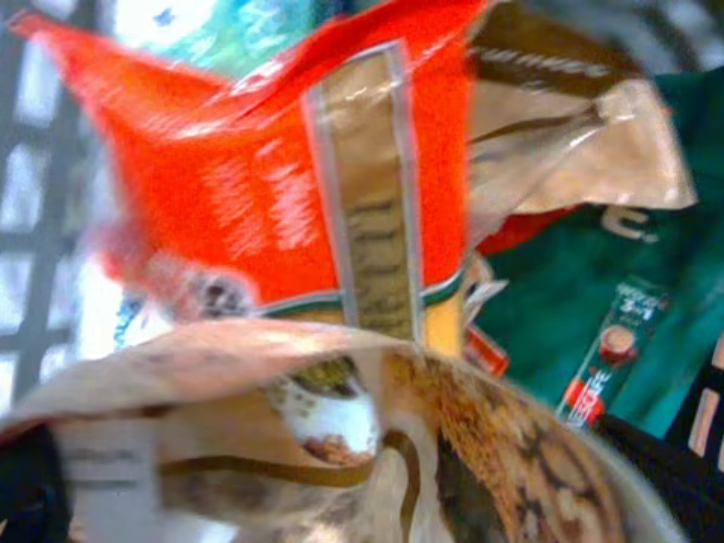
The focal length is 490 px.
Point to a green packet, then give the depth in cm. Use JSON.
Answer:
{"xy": [644, 227], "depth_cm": 17.6}

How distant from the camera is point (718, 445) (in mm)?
185

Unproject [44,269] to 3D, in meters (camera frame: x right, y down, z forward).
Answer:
(-0.117, -0.001, 0.175)

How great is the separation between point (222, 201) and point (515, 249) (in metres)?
0.116

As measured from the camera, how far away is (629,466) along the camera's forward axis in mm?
72

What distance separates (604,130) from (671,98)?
7.2 centimetres

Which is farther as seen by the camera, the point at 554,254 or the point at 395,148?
the point at 554,254

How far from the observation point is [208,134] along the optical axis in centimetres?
11.0

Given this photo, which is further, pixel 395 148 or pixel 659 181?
pixel 659 181

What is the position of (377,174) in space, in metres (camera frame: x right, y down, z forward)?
(0.003, -0.021, 0.106)

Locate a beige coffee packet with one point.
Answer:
[358, 438]

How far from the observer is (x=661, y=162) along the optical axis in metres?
0.157

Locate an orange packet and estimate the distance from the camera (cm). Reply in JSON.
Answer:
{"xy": [267, 196], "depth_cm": 11.1}

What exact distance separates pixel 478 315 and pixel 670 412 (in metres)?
0.070

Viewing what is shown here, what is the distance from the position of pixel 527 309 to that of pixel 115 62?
149 millimetres

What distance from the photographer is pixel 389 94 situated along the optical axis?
0.099m

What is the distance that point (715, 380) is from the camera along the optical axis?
0.188 meters

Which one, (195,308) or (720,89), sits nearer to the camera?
(195,308)

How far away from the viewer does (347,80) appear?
0.327ft

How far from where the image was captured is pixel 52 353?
18.5 centimetres
